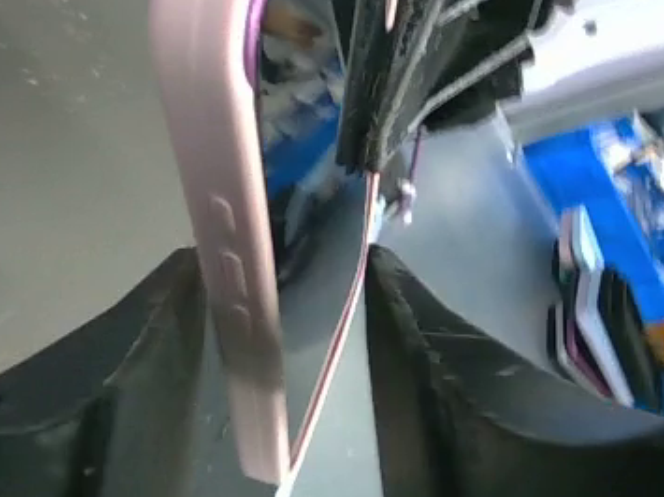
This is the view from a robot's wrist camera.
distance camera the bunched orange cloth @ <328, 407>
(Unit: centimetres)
I don't see a bunched orange cloth.

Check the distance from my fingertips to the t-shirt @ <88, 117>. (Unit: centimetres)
I don't see any t-shirt in this image.

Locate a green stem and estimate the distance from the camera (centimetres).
I don't see any green stem in this image.

